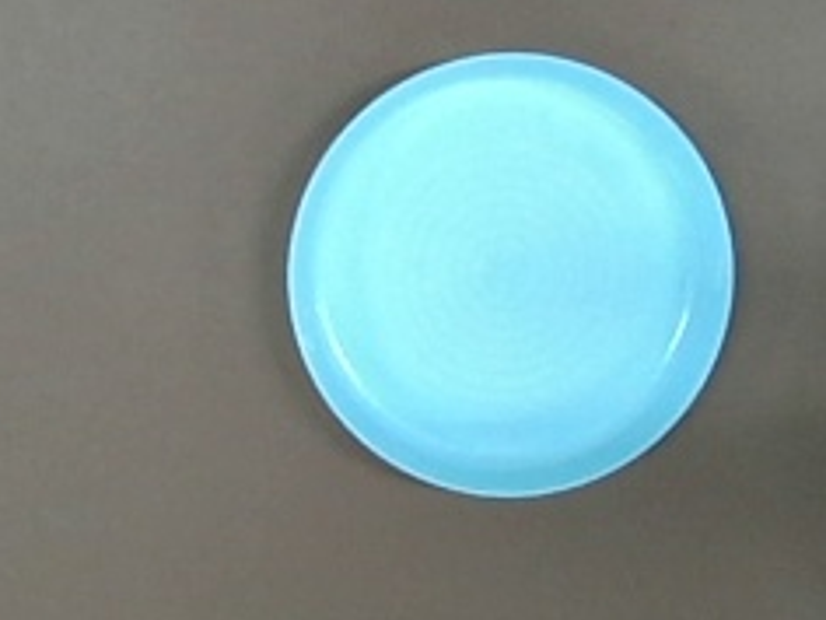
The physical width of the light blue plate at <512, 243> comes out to 18.7 centimeters.
